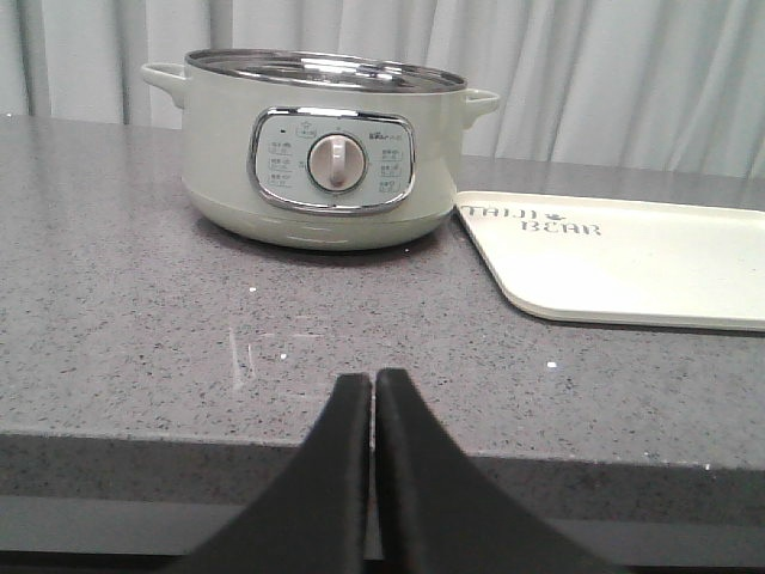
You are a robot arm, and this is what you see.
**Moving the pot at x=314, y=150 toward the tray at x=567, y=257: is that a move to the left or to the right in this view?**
right

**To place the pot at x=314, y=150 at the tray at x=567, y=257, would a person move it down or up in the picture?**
down

